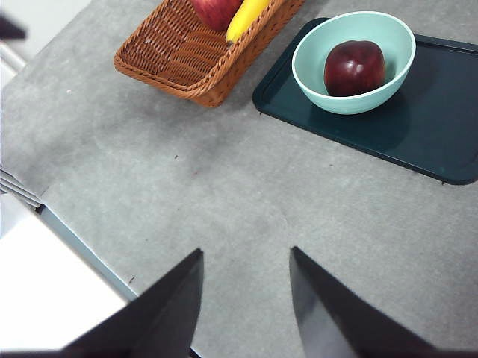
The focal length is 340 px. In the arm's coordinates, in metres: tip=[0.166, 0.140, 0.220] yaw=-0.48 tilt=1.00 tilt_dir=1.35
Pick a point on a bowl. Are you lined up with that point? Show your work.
Bowl: pixel (314, 81)
Spot straight below the gripper: (332, 338)
Error right in the picture: about 0.021 m, after correcting for the viewing angle (in raw pixels, the point is left of the landing spot)
Error up in the picture: about 0.262 m
Picture right, in the arm's axes = (cos(yaw), sin(yaw)) = (cos(-0.48), sin(-0.48)) = (0.887, -0.462)
Picture up, in the arm's axes = (-sin(yaw), cos(yaw)) = (0.462, 0.887)
Move = error right * picture right + error up * picture up = 0.021 * (0.887, -0.462) + 0.262 * (0.462, 0.887) = (0.140, 0.223) m
Target = tip + move = (0.166, 0.140) + (0.140, 0.223) = (0.306, 0.363) m
Distance to move = sqrt(0.140^2 + 0.223^2) = 0.263 m
Lined up (within 0.02 m)? 0.263 >= 0.02, so no
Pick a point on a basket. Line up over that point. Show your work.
Basket: pixel (187, 60)
Spot straight below the gripper: (332, 338)
Error right in the picture: about -0.158 m
Error up in the picture: about 0.386 m
Picture right, in the arm's axes = (cos(yaw), sin(yaw)) = (cos(-0.48), sin(-0.48)) = (0.887, -0.462)
Picture up, in the arm's axes = (-sin(yaw), cos(yaw)) = (0.462, 0.887)
Move = error right * picture right + error up * picture up = -0.158 * (0.887, -0.462) + 0.386 * (0.462, 0.887) = (0.038, 0.415) m
Target = tip + move = (0.166, 0.140) + (0.038, 0.415) = (0.204, 0.555) m
Distance to move = sqrt(0.038^2 + 0.415^2) = 0.417 m
Lined up before the move (within 0.02 m)? 0.417 >= 0.02, so no
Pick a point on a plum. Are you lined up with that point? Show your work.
Plum: pixel (354, 67)
Spot straight below the gripper: (332, 338)
Error right in the picture: about 0.063 m
Error up in the picture: about 0.232 m
Picture right, in the arm's axes = (cos(yaw), sin(yaw)) = (cos(-0.48), sin(-0.48)) = (0.887, -0.462)
Picture up, in the arm's axes = (-sin(yaw), cos(yaw)) = (0.462, 0.887)
Move = error right * picture right + error up * picture up = 0.063 * (0.887, -0.462) + 0.232 * (0.462, 0.887) = (0.163, 0.177) m
Target = tip + move = (0.166, 0.140) + (0.163, 0.177) = (0.329, 0.317) m
Distance to move = sqrt(0.163^2 + 0.177^2) = 0.241 m
Lined up (within 0.02 m)? 0.241 >= 0.02, so no
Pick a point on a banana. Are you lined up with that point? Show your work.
Banana: pixel (244, 16)
Spot straight below the gripper: (332, 338)
Error right in the picture: about -0.050 m
Error up in the picture: about 0.373 m
Picture right, in the arm's axes = (cos(yaw), sin(yaw)) = (cos(-0.48), sin(-0.48)) = (0.887, -0.462)
Picture up, in the arm's axes = (-sin(yaw), cos(yaw)) = (0.462, 0.887)
Move = error right * picture right + error up * picture up = -0.050 * (0.887, -0.462) + 0.373 * (0.462, 0.887) = (0.128, 0.354) m
Target = tip + move = (0.166, 0.140) + (0.128, 0.354) = (0.294, 0.494) m
Distance to move = sqrt(0.128^2 + 0.354^2) = 0.376 m
Lined up (within 0.02 m)? 0.376 >= 0.02, so no
